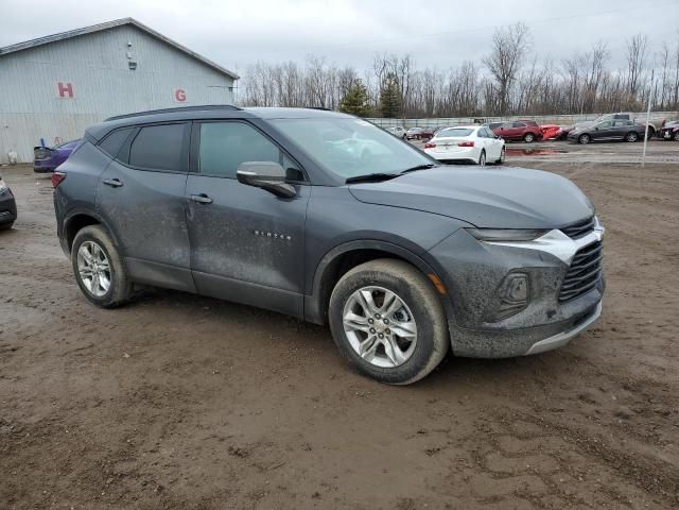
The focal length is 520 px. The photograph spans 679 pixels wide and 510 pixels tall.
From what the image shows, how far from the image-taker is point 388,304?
10.8ft

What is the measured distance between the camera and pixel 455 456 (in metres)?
2.73

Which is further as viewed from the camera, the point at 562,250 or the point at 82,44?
the point at 82,44

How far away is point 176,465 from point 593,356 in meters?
2.89

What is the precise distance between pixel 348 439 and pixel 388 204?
141cm

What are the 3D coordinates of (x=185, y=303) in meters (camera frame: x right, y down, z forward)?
(-1.53, 0.48, 5.18)

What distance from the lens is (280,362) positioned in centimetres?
382

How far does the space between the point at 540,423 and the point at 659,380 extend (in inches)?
40.3

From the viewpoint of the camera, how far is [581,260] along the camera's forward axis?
3.18 metres

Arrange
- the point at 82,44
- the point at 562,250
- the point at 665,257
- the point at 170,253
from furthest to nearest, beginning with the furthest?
the point at 82,44
the point at 665,257
the point at 170,253
the point at 562,250

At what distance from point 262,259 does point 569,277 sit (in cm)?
205

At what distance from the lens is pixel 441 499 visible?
242cm

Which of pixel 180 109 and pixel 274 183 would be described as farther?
pixel 180 109

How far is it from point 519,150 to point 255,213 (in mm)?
26875

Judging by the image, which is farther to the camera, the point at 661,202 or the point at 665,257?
the point at 661,202

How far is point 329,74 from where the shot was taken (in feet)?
251

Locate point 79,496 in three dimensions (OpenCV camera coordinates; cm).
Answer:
(-125, 116, 250)

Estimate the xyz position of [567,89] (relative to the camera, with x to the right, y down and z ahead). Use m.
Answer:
(29.16, -21.14, 66.94)

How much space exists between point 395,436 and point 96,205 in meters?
3.47

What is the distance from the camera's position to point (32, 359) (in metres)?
4.02

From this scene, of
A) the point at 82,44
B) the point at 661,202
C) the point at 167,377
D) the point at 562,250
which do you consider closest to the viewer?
the point at 562,250

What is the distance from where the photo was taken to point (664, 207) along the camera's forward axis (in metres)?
9.59

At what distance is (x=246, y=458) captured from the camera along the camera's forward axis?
2.76 metres
